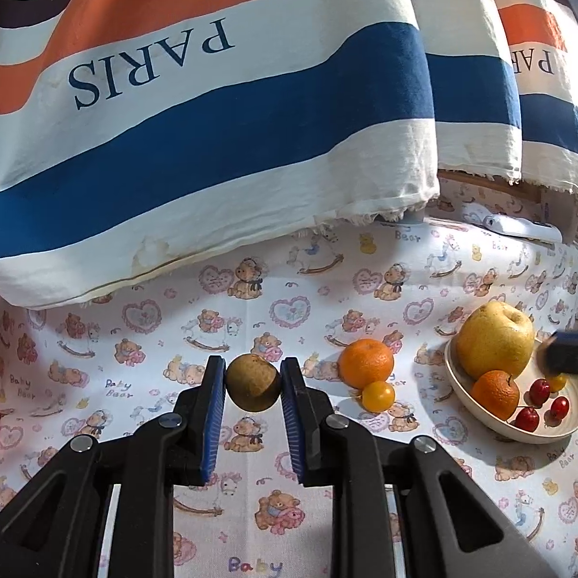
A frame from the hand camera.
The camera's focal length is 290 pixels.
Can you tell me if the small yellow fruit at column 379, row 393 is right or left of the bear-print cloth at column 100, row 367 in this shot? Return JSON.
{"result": "right"}

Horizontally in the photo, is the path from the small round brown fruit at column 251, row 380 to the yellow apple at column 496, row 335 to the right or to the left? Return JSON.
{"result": "right"}

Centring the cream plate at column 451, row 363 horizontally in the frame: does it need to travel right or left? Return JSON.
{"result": "left"}

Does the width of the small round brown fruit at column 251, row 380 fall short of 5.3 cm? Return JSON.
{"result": true}

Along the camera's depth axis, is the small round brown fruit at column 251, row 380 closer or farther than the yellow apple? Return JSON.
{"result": "closer"}

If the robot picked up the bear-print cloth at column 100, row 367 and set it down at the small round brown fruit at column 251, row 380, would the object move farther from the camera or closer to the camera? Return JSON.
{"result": "closer"}

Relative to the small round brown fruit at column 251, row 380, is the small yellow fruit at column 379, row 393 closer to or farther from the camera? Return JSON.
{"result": "farther"}

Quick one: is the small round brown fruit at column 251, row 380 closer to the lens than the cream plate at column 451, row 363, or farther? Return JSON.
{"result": "closer"}

